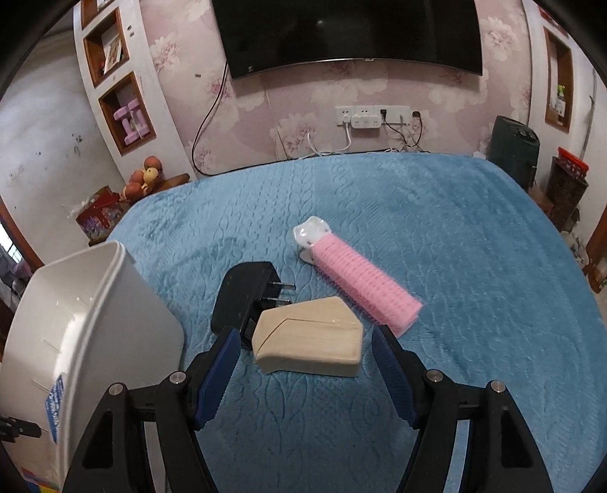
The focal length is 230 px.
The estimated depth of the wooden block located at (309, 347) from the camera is 11.5 cm.
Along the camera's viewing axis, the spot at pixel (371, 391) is 11.5 cm out.
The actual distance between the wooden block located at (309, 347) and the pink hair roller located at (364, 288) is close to 4.9 cm.
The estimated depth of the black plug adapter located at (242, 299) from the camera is 14.3 cm.
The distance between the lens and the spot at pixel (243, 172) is 32.6 cm.
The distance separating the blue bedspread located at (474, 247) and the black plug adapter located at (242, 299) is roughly 19.2 cm.
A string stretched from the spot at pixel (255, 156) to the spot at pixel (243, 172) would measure 83.1 cm.
